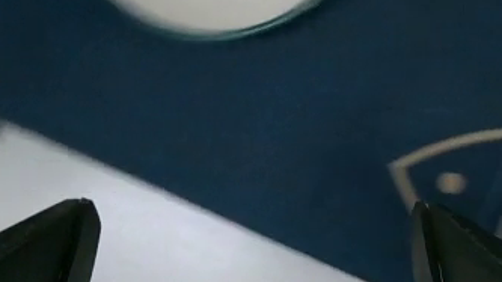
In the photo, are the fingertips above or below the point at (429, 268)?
Above.
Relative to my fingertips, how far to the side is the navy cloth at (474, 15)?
10.6 cm to the right.
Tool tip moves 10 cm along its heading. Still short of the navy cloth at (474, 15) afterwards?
Yes.
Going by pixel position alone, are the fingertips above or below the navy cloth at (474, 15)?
Below.
